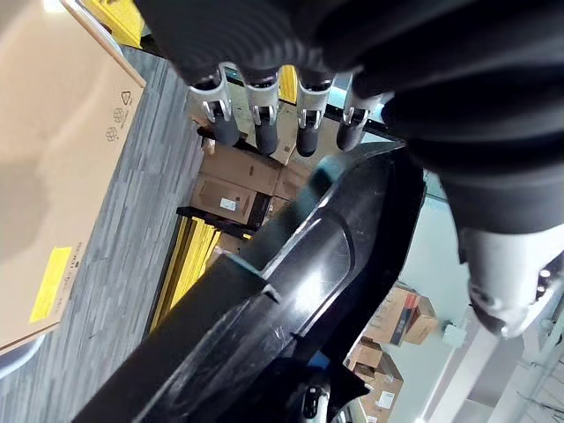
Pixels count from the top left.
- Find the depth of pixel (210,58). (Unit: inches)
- Roughly 3.0 inches
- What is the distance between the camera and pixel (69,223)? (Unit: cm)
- Roughly 37.2 centimetres
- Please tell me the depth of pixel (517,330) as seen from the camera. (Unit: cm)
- Roughly 13.6 centimetres
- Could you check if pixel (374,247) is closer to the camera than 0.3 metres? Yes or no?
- Yes
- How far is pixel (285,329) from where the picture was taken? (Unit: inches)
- Roughly 8.3 inches
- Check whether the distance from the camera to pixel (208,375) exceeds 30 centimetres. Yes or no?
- No
